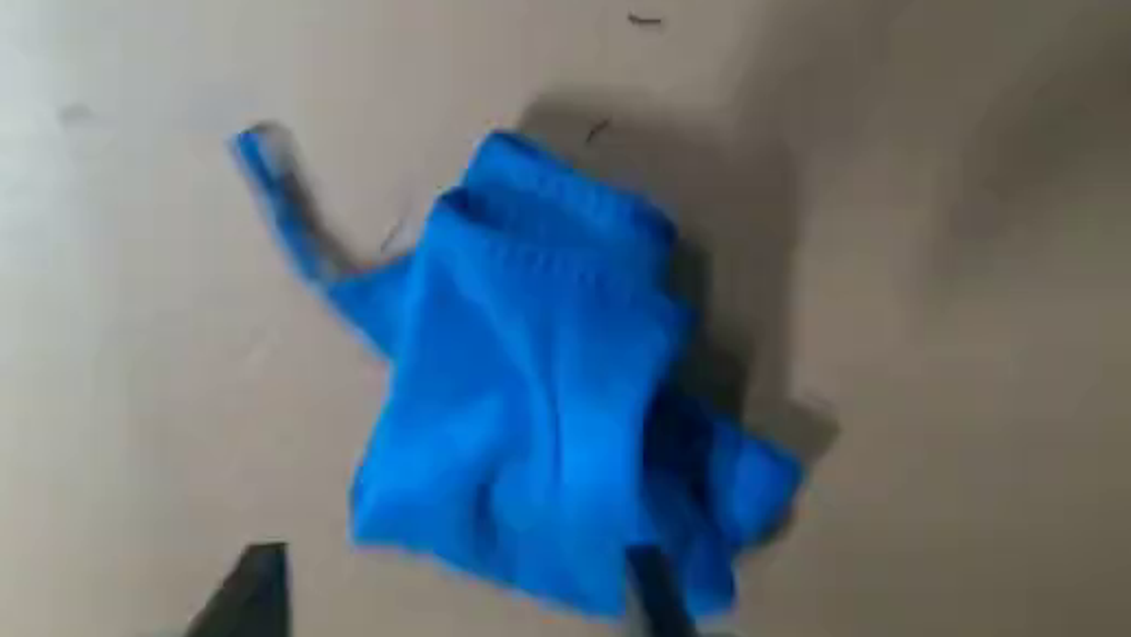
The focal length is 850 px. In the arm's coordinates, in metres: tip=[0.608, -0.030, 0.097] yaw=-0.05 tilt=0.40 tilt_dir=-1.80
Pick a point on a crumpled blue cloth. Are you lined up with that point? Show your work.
Crumpled blue cloth: pixel (550, 395)
Where the gripper would land: (488, 385)
Offset right in the picture ≈ 0.015 m
Offset up in the picture ≈ 0.001 m
Picture right, in the arm's axes = (cos(yaw), sin(yaw)) = (cos(-0.05), sin(-0.05)) = (0.999, -0.050)
Picture up, in the arm's axes = (-sin(yaw), cos(yaw)) = (0.050, 0.999)
Move = offset right * picture right + offset up * picture up = 0.015 * (0.999, -0.050) + 0.001 * (0.050, 0.999) = (0.015, 0.000) m
Target = tip + move = (0.608, -0.030) + (0.015, 0.000) = (0.623, -0.030) m
Length of the move = sqrt(0.015^2 + 0.000^2) = 0.015 m
Lined up (within 0.02 m)? 0.015 < 0.02, so yes
